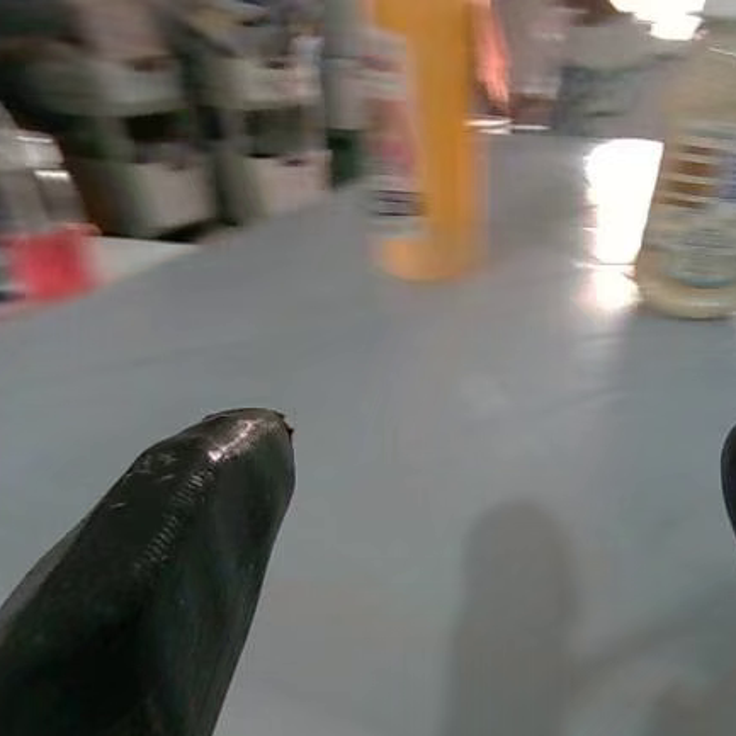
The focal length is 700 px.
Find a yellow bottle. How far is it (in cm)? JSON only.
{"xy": [420, 140], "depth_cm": 33.2}
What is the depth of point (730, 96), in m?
0.272
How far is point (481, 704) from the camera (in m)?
0.150
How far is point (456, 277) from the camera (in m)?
0.377
